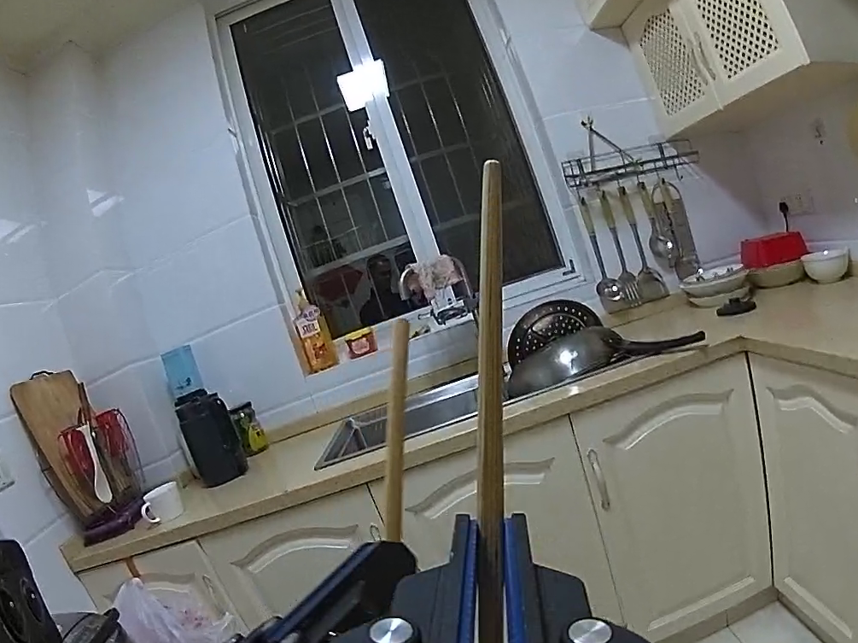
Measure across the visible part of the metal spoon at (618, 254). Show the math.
Actual span: about 35.2 cm
Opposite edges: (599, 199), (636, 305)
Span in the image = sqrt((636 - 599)^2 + (305 - 199)^2) = 112 px
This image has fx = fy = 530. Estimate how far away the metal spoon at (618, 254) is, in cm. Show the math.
Distance from the camera = focal length * actual span / span in the image = 530 * 35.2 / 112 = 166.6 cm
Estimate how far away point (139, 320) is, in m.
1.357
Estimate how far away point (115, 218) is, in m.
1.302
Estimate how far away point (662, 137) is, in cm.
151.4
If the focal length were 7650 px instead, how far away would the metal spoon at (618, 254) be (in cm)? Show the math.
Distance from the camera = focal length * actual span / span in the image = 7650 * 35.2 / 112 = 2404.3 cm
